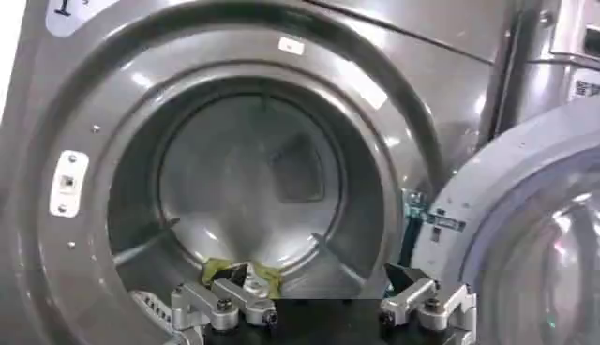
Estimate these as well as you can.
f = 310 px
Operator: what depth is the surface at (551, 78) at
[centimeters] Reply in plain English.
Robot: In camera coordinates, the surface at (551, 78) has a depth of 17.5 cm.
